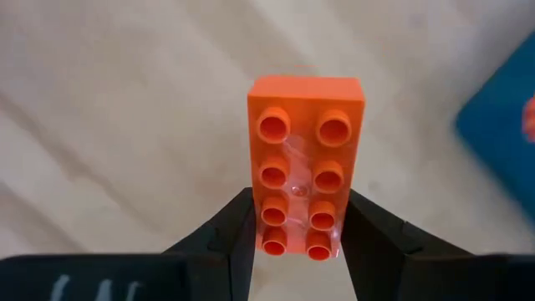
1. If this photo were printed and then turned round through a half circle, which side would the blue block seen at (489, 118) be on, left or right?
left
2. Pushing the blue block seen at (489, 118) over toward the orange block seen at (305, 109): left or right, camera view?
left
